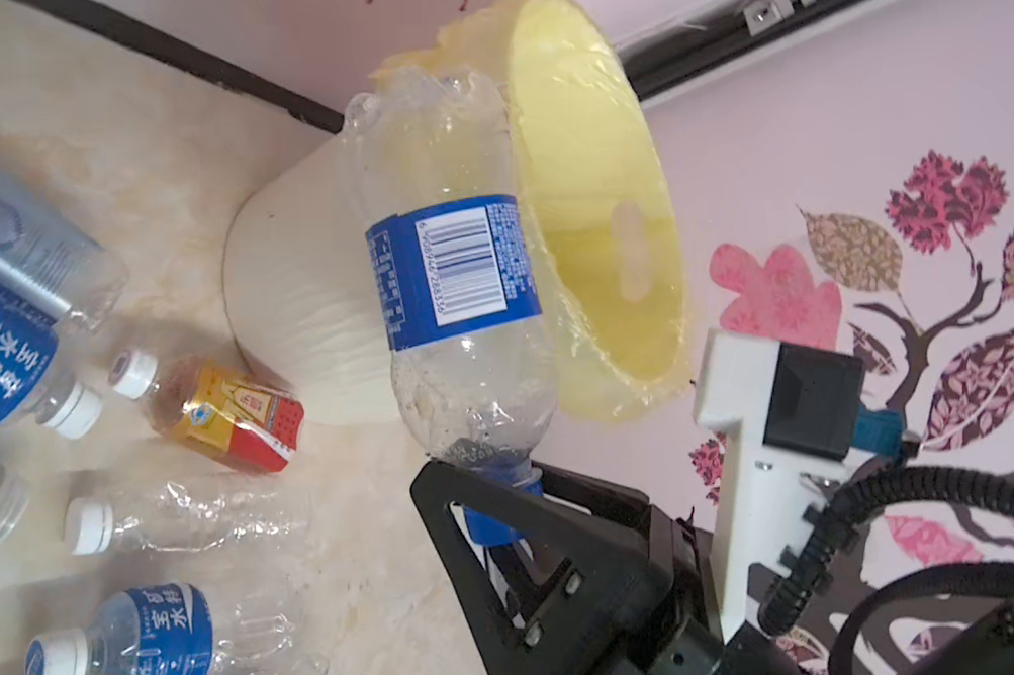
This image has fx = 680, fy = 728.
Q: the blue label at (451,253), width
Measure in meters. Answer in JSON.
A: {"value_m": 0.053}
Q: Of the white cap at (60,653) and the blue label at (451,253), which one is farther from the camera? Answer in JSON.
A: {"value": "white cap"}
